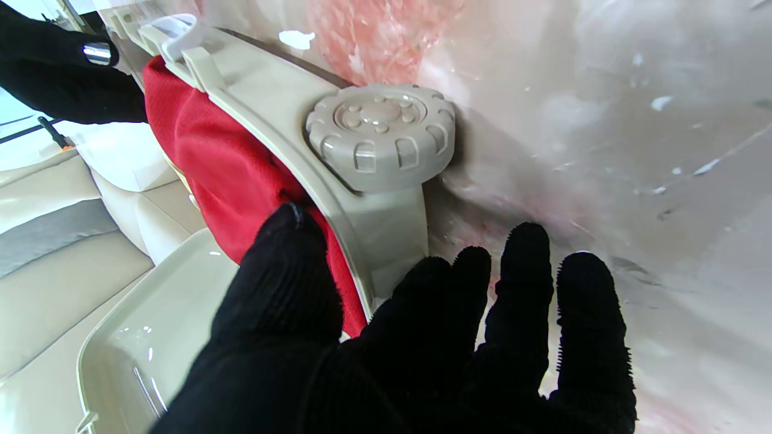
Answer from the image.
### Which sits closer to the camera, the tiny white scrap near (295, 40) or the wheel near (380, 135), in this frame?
The wheel.

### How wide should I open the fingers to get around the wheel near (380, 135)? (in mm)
Approx. 52 mm.

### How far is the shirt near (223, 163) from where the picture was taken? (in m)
Approx. 0.158 m.

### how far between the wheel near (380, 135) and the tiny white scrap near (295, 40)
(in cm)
Approx. 12.3 cm.

